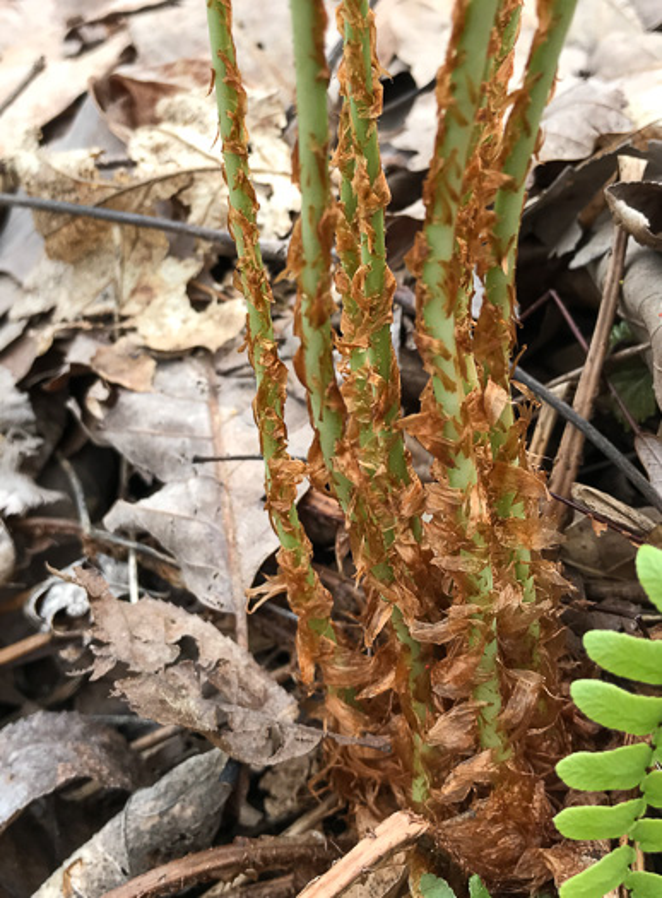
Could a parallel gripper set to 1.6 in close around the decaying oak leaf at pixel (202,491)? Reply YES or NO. NO
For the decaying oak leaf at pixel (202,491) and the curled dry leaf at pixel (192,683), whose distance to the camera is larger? decaying oak leaf
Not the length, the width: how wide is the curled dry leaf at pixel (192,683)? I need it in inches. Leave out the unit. 1.1
